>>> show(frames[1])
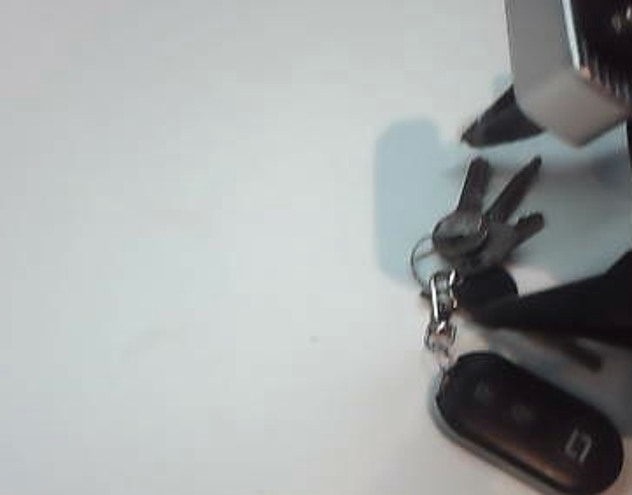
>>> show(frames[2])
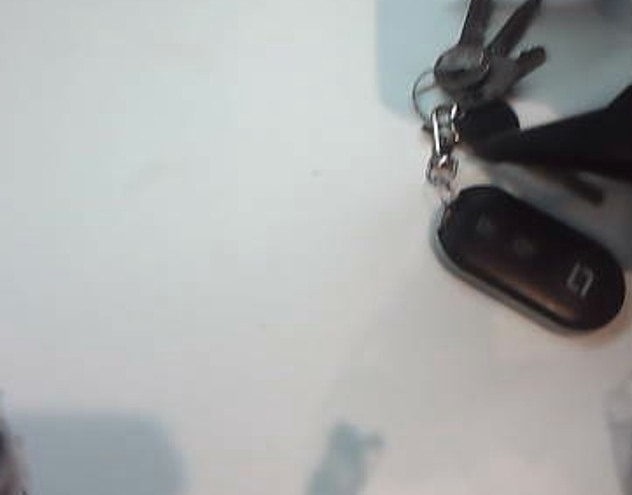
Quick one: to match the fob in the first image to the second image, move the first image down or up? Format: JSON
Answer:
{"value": "up"}
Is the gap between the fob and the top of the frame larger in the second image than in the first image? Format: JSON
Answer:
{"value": "no"}
